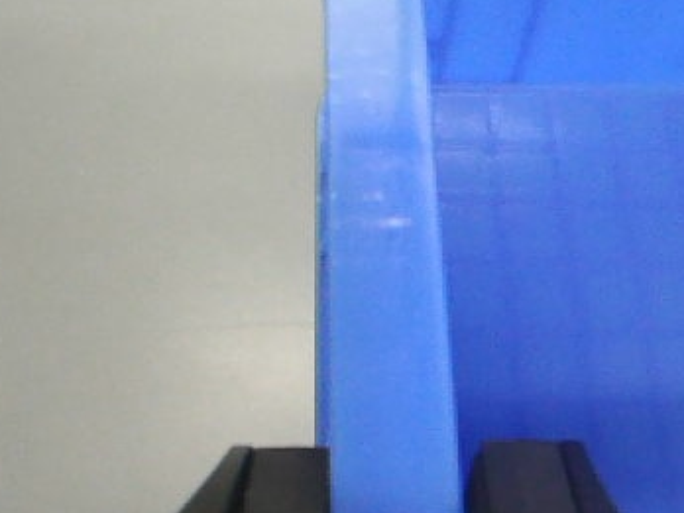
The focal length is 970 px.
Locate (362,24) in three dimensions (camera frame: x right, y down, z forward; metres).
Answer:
(0.003, -0.030, 0.124)

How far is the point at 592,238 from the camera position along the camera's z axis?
31.4 cm

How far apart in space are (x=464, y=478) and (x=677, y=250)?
0.220m

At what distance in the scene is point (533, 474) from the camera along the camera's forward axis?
103 millimetres

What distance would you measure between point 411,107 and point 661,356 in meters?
0.203

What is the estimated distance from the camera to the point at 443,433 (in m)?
0.107

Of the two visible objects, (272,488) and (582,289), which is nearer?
(272,488)

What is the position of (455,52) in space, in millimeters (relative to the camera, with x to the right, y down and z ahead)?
(36, -65, 304)

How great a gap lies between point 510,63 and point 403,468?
222mm

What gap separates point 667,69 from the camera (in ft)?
0.990

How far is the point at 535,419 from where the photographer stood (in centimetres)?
28.8

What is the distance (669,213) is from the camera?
1.031 feet

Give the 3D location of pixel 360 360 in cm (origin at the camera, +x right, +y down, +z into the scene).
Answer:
(0.2, 1.2, 11.2)

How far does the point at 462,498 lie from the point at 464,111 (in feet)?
0.797

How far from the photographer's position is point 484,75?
31.3 centimetres

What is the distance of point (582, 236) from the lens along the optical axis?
12.38 inches

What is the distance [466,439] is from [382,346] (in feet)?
0.681

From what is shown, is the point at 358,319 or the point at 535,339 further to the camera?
the point at 535,339

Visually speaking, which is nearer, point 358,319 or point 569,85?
point 358,319

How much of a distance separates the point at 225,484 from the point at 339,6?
62 mm

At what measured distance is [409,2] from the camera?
129 mm
